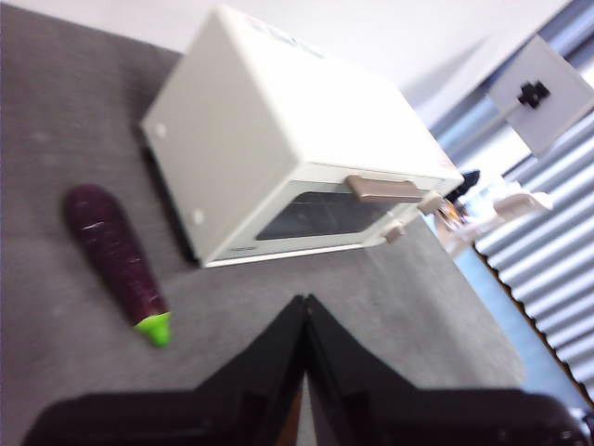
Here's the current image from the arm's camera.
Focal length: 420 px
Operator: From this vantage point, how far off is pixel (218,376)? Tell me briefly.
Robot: Maybe 8.3 cm.
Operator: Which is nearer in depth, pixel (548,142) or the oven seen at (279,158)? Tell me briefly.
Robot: the oven seen at (279,158)
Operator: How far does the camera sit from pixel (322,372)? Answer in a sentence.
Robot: It's roughly 8.8 cm from the lens.
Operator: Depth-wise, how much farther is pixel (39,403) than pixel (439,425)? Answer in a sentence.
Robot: Pixel (39,403) is 25.2 cm farther back.
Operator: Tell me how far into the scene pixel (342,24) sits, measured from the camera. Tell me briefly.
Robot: Roughly 87.4 cm from the viewpoint.
